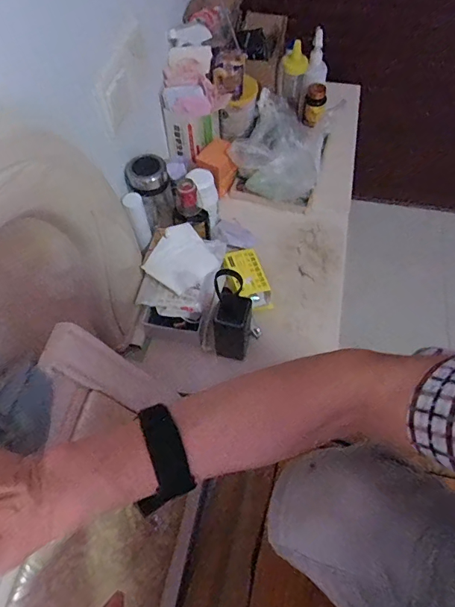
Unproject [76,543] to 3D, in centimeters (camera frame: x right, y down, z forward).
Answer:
(-14.4, 22.9, 40.9)

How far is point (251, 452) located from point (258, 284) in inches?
20.28

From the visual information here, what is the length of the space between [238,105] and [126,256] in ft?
1.749

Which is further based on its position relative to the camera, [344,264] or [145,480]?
[344,264]

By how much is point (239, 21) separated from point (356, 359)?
1052mm

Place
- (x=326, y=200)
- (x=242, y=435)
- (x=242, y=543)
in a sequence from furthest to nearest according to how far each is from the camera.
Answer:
(x=326, y=200) → (x=242, y=543) → (x=242, y=435)

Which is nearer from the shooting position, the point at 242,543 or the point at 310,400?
the point at 310,400

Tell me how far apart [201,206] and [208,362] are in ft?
0.939

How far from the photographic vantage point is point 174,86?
88.0cm

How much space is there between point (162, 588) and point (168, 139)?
2.691 ft

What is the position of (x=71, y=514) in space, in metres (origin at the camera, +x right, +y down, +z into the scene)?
(-0.103, 0.139, 0.283)

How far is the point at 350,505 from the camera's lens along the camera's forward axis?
1.122 feet

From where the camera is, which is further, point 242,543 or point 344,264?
point 344,264

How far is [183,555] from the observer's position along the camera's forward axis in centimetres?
57.9

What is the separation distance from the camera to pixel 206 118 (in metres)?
0.894

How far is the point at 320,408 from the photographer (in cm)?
32.4

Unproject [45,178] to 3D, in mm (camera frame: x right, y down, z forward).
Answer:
(-195, -134, 461)

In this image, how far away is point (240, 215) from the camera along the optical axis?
3.020 ft

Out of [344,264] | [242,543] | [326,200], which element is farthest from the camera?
[326,200]

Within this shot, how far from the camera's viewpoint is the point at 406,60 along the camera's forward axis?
94.7 cm

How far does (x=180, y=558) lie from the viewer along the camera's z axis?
0.570 m

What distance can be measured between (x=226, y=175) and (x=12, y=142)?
58.7 centimetres

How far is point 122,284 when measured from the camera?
2.346ft
